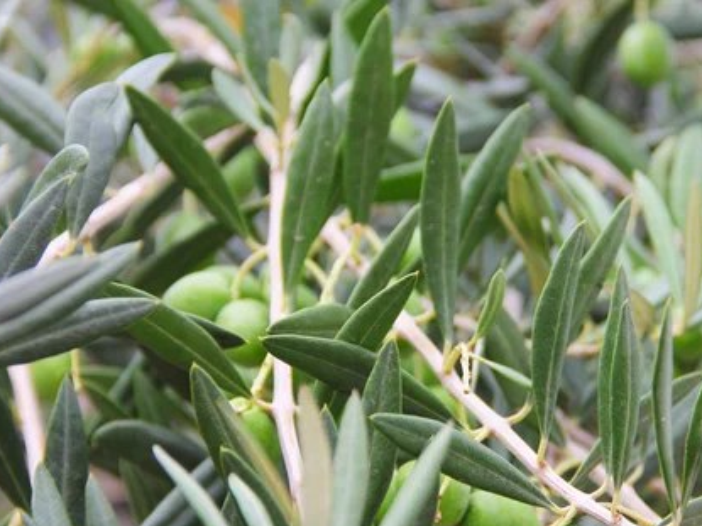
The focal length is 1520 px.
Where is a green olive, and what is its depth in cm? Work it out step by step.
Location: (444, 504)
Edges: (388, 487), (467, 506)
Size in the image = √((467 - 388)² + (506 - 487)²) = 81 px
Physical size ≈ 1.8 cm
Depth = focal length · physical size / size in the image = 1520 · 1.8 / 81 = 33.8 cm
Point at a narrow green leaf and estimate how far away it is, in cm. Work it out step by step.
Location: (442, 219)
Edges: (445, 102), (445, 344)
Size in the image = 344 - 102 = 242 px
Physical size ≈ 5.8 cm
Depth = focal length · physical size / size in the image = 1520 · 5.8 / 242 = 36.4 cm
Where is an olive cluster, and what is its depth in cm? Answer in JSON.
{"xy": [479, 518], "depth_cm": 34.6}
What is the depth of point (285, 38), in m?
0.443
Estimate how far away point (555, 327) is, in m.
0.338
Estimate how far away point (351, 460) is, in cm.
28.5
